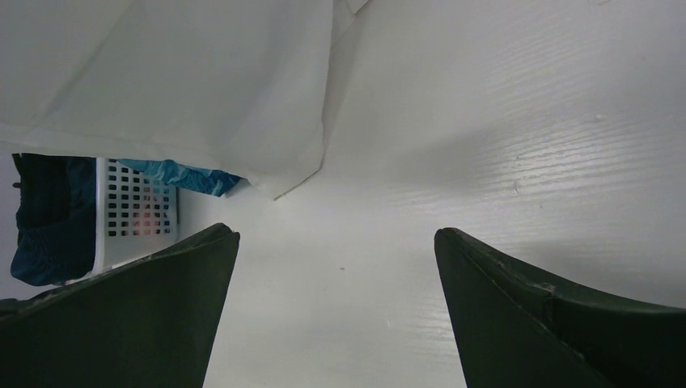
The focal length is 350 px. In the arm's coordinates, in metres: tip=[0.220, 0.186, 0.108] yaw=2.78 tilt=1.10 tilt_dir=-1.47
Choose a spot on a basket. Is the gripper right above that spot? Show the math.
Basket: at (137, 229)
Where the gripper would land: (440, 227)
Offset right in the picture ≈ -0.347 m
Offset up in the picture ≈ -0.015 m
Picture right, in the arm's axes = (cos(yaw), sin(yaw)) = (cos(2.78), sin(2.78)) = (-0.935, 0.354)
Picture up, in the arm's axes = (-sin(yaw), cos(yaw)) = (-0.354, -0.935)
Move = offset right × picture right + offset up × picture up = -0.347 × (-0.935, 0.354) + (-0.015) × (-0.354, -0.935) = (0.330, -0.109) m
Target = tip + move = (0.220, 0.186) + (0.330, -0.109) = (0.550, 0.077) m
Length of the move = √(0.330² + (-0.109)²) = 0.348 m
Lined up (within 0.02 m)? 0.348 ≥ 0.02, so no
